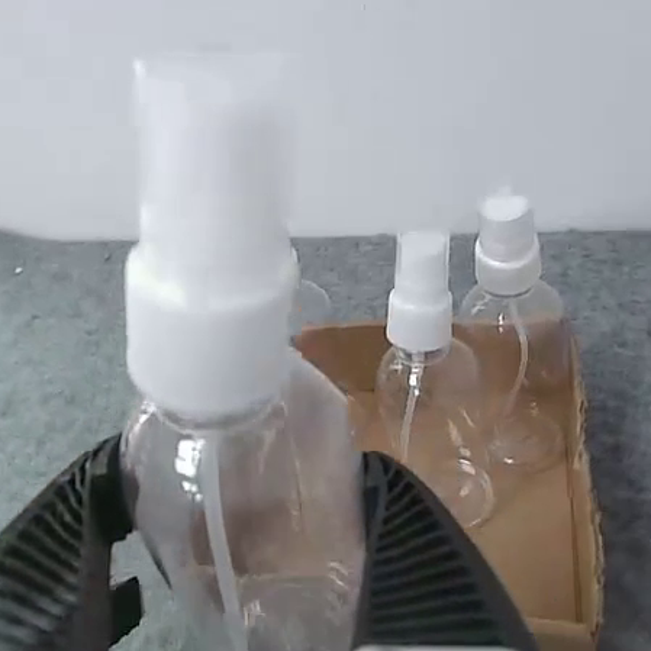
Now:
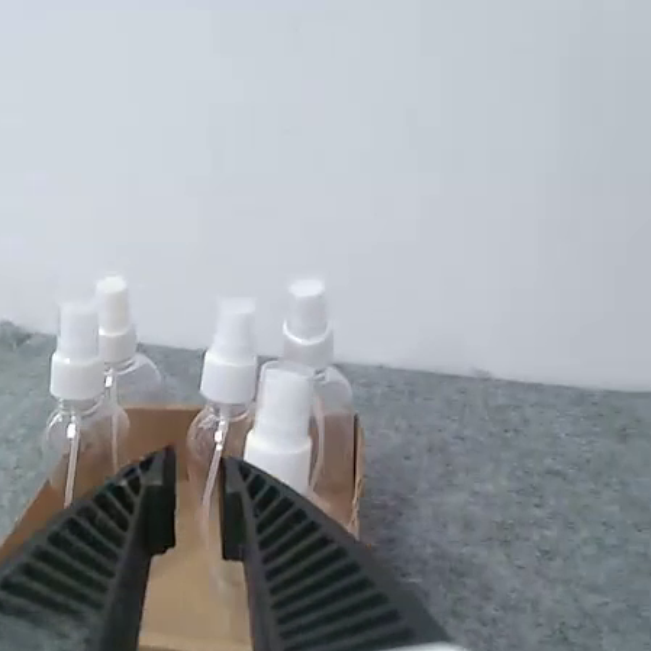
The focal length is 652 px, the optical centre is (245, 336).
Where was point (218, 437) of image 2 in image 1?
[412, 381]
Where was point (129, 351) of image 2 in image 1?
[293, 284]
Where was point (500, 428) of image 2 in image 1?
out of view
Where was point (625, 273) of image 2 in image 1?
out of view
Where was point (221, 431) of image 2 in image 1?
[415, 376]
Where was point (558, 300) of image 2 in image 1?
out of view
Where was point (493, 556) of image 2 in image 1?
out of view
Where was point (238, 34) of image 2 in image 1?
out of view
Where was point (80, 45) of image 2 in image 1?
out of view
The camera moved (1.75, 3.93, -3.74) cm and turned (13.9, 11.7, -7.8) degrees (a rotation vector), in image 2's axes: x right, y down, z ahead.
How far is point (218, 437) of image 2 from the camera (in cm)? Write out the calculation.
Match in image 1: (412, 381)
Lens distortion: small
With the camera's turn undone = (412, 381) rotated by (-13.9, -11.7, 7.8) degrees = (261, 556)
Shift in y = 556 - 437 = 119 px
Pixels from centre = 556 - 336 = 220 px
Depth = (focal length * move down - pixels from centre * move ahead) / shift = (652 * 3.93 - 220 * (-3.74)) / 119 = (2562.36 - (-822.8)) / 119 = 3385.16 / 119 = 28.4 cm
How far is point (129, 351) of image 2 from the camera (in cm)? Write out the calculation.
Match in image 1: (293, 284)
Lens distortion: small
With the camera's turn undone = (293, 284) rotated by (-13.9, -11.7, 7.8) degrees = (155, 441)
Shift in y = 441 - 351 = 90 px
Pixels from centre = 441 - 336 = 105 px
Depth = (focal length * move down - pixels from centre * move ahead) / shift = (652 * 3.93 - 105 * (-3.74)) / 90 = (2562.36 - (-392.7)) / 90 = 2955.06 / 90 = 32.8 cm
